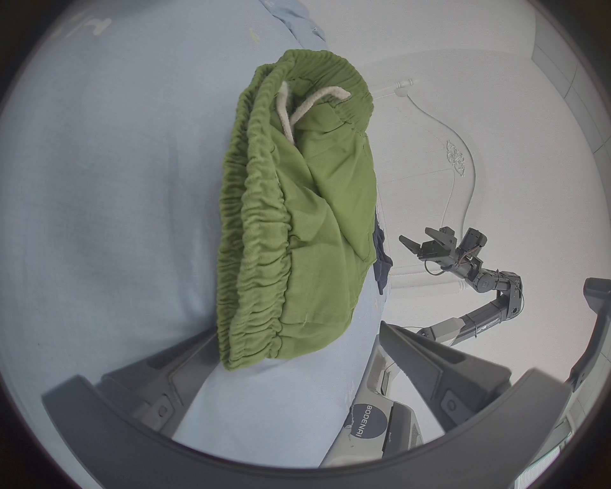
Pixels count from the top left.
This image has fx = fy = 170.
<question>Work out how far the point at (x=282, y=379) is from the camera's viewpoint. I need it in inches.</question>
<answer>4.1 in</answer>
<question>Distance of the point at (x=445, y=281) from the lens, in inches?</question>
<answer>27.8 in</answer>
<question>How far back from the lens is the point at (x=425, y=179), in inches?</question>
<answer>30.1 in</answer>
